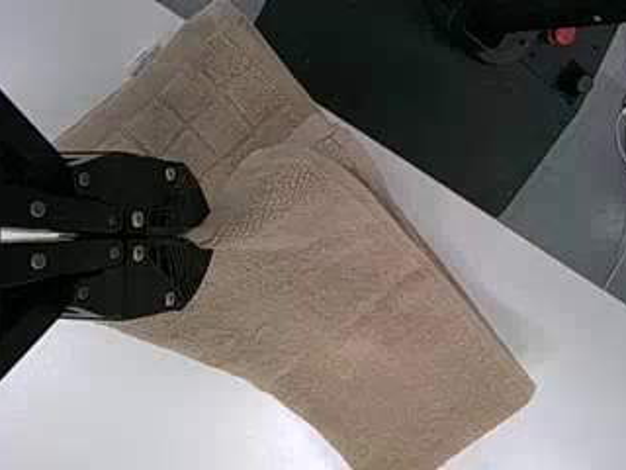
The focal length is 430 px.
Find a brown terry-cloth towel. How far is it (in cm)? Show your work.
Pixel: (364, 314)
Endpoints: (194, 357), (384, 188)
Size in pixels = √((384 − 194)² + (357 − 188)²) = 254 px
Physical size ≈ 18.4 cm
Depth = focal length × physical size / size in pixels = 430 × 18.4 / 254 = 31.1 cm
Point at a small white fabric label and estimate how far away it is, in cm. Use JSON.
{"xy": [141, 59], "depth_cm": 25.4}
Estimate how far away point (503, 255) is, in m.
0.359
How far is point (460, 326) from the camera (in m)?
0.341
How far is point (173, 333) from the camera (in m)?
0.294
